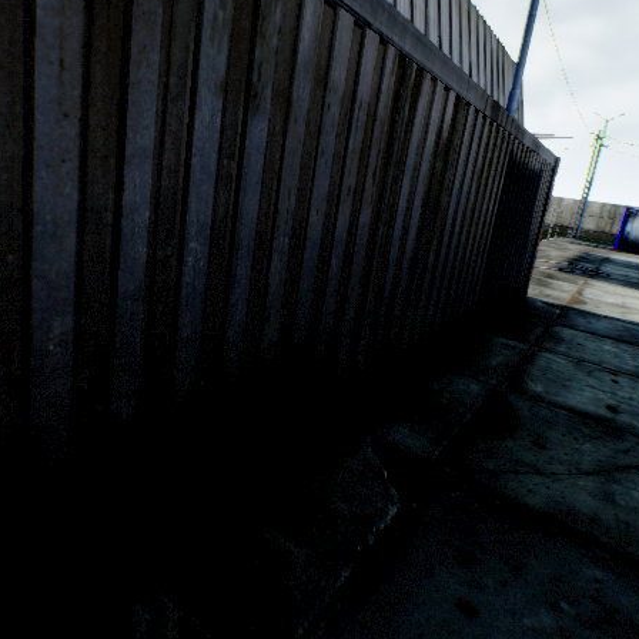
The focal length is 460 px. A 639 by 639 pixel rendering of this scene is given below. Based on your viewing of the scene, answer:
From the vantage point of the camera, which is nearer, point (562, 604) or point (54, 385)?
point (54, 385)

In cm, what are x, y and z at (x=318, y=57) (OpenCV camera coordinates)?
(0, -137, 225)

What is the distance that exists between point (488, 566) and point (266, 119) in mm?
2639

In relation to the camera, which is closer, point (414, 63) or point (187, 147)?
point (187, 147)

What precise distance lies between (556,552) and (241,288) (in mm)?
2410

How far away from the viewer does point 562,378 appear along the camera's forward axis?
5673mm

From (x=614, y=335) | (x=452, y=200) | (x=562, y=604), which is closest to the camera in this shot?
(x=562, y=604)

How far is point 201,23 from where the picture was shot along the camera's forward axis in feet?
5.34

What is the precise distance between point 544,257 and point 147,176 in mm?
21059

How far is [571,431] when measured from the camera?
4.37 metres

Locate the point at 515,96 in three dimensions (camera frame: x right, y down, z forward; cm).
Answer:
(548, -630, 1224)

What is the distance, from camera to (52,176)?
1.38 metres

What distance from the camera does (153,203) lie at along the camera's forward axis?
1.70 meters

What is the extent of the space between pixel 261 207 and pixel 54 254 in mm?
1025

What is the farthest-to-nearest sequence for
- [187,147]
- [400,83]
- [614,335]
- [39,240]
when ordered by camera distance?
1. [614,335]
2. [400,83]
3. [187,147]
4. [39,240]

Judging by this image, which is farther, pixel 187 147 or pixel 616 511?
pixel 616 511

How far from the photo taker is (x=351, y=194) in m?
2.86

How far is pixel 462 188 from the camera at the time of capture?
183 inches

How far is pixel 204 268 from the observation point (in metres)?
2.02

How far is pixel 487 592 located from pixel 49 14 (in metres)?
3.07

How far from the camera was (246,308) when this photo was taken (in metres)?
2.34

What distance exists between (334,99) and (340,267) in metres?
1.05

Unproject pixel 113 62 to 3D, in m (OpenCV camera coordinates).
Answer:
(-0.69, -0.86, 1.43)
